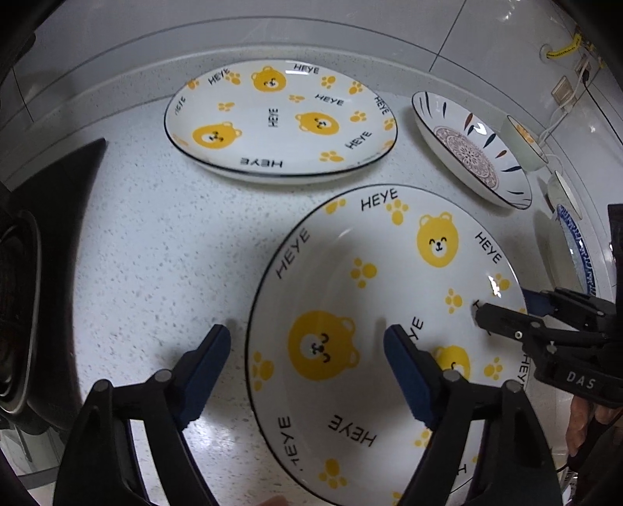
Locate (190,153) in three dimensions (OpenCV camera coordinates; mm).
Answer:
(-74, -68, 125)

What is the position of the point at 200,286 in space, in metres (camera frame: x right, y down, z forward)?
(-0.062, 0.014, 0.127)

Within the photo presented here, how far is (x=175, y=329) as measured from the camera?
0.377 ft

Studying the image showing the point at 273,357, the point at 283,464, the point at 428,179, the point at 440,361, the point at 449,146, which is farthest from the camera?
the point at 449,146

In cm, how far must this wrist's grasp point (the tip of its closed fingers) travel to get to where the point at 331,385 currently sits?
3.7

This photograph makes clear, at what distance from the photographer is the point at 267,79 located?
20.5 centimetres

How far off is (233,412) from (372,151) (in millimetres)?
196

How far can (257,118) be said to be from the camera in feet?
0.596

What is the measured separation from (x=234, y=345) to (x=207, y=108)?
0.204 meters

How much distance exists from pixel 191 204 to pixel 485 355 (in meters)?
0.235

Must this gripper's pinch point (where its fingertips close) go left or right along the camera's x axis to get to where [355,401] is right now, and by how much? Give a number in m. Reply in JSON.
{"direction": "right", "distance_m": 0.025}

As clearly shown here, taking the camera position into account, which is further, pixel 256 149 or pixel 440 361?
pixel 256 149

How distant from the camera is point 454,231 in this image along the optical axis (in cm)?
14.9

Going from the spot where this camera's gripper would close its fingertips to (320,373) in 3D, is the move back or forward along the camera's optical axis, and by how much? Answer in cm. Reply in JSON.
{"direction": "back", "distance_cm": 2.0}

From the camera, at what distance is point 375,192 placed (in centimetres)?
13.5

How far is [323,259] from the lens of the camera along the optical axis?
0.126 metres

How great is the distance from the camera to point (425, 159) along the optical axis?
211 mm

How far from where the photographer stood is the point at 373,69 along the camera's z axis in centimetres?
22.9

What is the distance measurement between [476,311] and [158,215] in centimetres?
23.6

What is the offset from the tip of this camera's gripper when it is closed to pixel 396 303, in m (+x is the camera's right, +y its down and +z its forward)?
(0.053, -0.010, 0.006)

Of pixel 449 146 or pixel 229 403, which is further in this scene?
pixel 449 146

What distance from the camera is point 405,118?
240 mm

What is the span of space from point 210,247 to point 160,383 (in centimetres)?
9.0

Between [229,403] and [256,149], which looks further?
[256,149]

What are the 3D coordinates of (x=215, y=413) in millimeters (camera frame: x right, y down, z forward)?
(-50, 80, 101)

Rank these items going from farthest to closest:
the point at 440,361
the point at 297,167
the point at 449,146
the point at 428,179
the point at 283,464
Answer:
the point at 449,146 > the point at 428,179 > the point at 297,167 > the point at 440,361 > the point at 283,464

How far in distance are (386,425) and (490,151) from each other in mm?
365
